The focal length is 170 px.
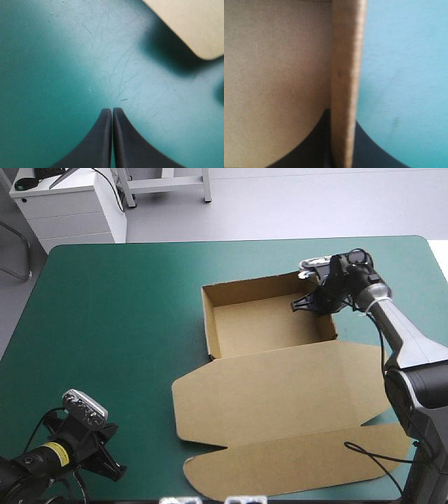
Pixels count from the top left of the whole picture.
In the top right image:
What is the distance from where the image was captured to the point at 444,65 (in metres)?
0.18

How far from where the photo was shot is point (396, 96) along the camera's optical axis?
18.7cm

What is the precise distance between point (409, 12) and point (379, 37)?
38mm

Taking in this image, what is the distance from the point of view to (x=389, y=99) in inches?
7.38

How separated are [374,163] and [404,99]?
0.14 metres

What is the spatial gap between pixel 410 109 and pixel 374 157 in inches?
5.48

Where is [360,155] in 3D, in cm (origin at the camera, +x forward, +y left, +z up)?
(6.8, -1.0, -3.1)

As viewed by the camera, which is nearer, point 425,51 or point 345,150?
point 345,150

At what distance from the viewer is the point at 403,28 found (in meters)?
0.18

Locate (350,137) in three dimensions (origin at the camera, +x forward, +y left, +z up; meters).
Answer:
(0.064, -0.005, -0.023)

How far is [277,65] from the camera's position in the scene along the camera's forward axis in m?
0.15

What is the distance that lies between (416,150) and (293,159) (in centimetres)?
17.5

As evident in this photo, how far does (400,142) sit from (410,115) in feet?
0.11

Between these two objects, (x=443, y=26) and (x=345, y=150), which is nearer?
(x=345, y=150)

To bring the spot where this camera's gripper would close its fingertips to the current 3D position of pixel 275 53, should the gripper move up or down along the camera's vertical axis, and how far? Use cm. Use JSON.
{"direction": "up", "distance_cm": 5.2}

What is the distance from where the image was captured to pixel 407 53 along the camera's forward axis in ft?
0.59

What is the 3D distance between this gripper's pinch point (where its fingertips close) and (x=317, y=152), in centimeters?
5.4

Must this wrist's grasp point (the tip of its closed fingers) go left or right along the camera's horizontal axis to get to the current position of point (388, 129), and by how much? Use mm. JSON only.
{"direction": "right", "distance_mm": 57}

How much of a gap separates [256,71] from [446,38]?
0.615ft

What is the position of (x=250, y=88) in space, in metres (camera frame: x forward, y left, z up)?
(0.156, 0.076, -0.011)

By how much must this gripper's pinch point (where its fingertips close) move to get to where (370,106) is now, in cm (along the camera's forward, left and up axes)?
(6.6, -3.7, -0.2)

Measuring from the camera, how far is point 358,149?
0.238ft

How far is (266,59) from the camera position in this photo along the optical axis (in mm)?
152

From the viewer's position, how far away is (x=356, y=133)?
8.7cm

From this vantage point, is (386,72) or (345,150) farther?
(386,72)
